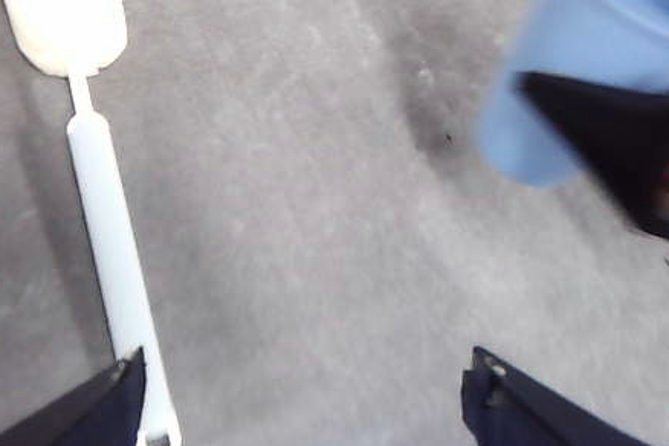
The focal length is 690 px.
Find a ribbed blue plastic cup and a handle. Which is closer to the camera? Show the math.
Ribbed blue plastic cup: at (593, 19), depth ≈ 27.8 cm
Handle: at (90, 141), depth ≈ 33.0 cm
Compare the depths: 27.8 < 33.0
Answer: ribbed blue plastic cup
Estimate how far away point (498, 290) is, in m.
0.397
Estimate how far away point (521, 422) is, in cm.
10.4
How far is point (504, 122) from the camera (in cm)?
34.7
